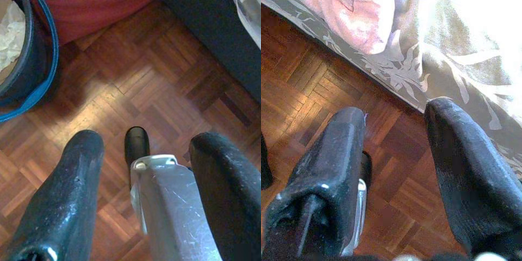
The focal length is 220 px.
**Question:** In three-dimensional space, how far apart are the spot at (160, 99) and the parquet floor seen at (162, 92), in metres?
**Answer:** 0.022m

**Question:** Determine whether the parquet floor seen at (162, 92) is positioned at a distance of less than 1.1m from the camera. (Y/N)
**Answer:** Y

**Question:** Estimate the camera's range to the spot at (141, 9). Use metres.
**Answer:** That's 0.637m.

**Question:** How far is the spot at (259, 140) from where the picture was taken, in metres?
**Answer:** 0.658m from the camera.

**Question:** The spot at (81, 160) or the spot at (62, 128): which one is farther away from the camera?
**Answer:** The more distant is the spot at (62, 128).

